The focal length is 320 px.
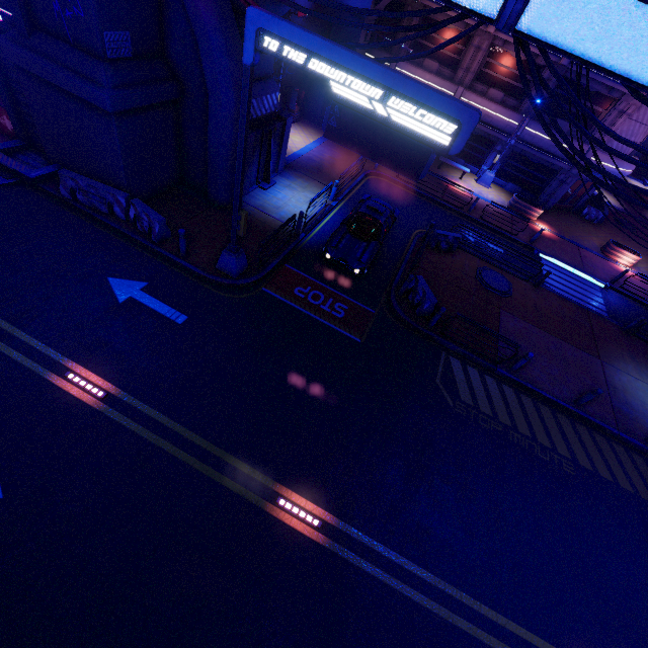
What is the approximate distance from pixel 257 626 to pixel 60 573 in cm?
386

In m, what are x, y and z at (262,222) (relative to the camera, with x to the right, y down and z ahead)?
(-2.71, -4.51, 14.36)

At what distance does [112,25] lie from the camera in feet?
30.8

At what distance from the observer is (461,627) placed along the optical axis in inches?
285

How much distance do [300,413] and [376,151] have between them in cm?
710

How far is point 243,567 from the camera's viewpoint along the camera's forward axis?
22.5 feet

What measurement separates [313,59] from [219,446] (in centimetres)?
914

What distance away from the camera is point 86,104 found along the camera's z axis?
10359mm

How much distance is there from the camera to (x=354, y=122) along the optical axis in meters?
7.23

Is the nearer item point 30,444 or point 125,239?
point 30,444

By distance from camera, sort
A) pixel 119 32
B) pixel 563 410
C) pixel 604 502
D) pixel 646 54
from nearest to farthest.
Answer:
pixel 646 54 < pixel 119 32 < pixel 604 502 < pixel 563 410

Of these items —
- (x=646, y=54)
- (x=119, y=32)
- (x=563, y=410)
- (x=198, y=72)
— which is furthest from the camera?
(x=563, y=410)

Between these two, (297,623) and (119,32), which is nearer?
(297,623)

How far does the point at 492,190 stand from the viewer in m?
25.0

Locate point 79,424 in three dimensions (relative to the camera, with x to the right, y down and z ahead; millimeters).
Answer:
(-5793, 2387, 7676)

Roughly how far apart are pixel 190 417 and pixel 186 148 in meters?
11.0

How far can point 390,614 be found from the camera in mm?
7039

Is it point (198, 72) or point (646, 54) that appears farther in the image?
point (198, 72)

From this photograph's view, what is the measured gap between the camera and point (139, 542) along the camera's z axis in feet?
21.8

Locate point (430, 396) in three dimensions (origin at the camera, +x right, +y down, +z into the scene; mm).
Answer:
(3652, 2475, 11078)

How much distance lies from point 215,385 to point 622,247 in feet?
93.0

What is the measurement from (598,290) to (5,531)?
1071 inches

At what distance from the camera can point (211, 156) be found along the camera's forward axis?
12719 mm
